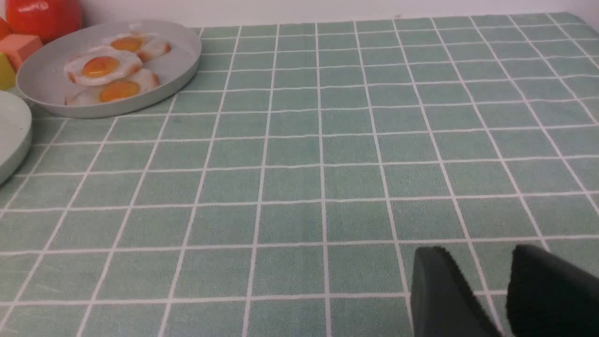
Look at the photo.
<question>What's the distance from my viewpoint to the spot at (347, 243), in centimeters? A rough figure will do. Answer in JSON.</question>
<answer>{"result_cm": 29}</answer>
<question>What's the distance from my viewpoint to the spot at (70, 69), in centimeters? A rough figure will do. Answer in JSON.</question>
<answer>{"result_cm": 45}</answer>
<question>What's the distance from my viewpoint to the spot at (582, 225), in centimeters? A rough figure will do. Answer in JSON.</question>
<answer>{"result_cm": 29}</answer>
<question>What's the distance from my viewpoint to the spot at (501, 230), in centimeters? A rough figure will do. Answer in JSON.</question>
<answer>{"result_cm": 29}</answer>
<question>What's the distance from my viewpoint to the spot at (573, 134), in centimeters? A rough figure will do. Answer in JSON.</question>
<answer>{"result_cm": 37}</answer>
